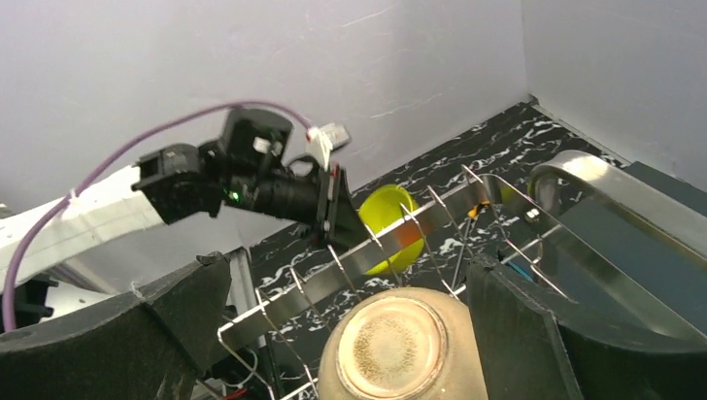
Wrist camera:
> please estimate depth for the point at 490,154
about 872mm
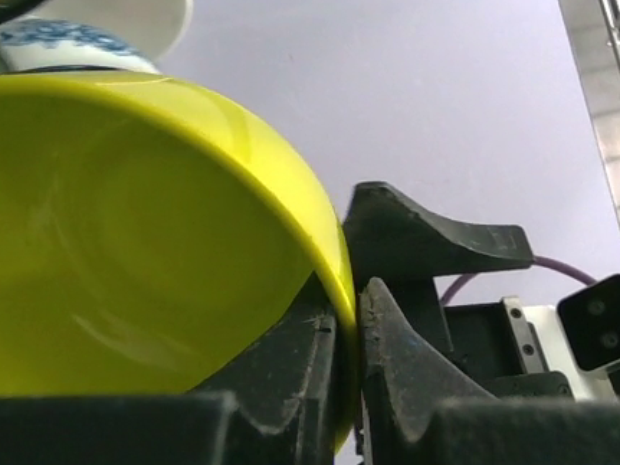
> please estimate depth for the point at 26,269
about 168mm
